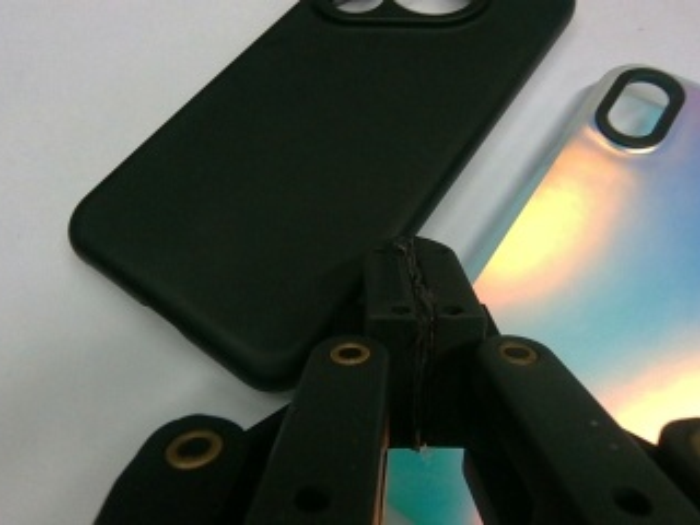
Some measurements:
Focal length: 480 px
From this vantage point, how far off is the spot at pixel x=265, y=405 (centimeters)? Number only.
11.0
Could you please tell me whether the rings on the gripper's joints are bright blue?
No, the rings on the gripper's joints are a brassy gold colour.
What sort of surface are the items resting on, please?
A plain white surface
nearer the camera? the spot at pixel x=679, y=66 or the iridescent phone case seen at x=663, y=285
iridescent phone case seen at x=663, y=285
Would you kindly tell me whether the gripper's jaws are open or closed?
Closed
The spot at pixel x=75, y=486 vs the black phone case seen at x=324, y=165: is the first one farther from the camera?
Nope
